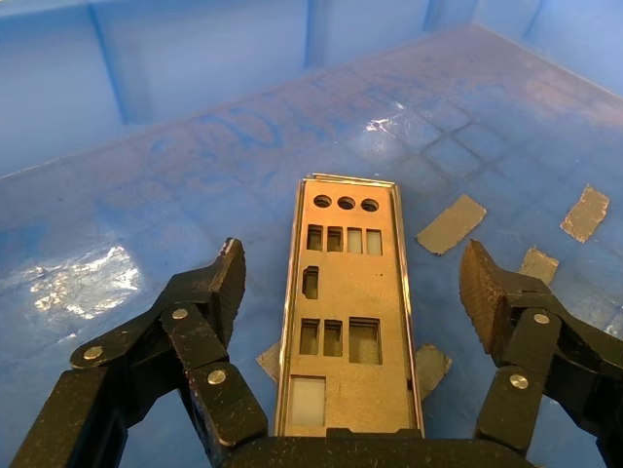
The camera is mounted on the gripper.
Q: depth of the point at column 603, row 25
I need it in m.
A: 0.304 m.
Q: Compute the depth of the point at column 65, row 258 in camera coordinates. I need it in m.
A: 0.181 m.
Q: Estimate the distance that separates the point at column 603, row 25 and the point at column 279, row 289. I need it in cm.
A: 31.7 cm.
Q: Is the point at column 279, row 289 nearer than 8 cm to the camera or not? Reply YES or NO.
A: NO.
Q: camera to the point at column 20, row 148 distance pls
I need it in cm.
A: 20.6 cm.
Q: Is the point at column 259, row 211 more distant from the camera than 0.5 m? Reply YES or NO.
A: NO.
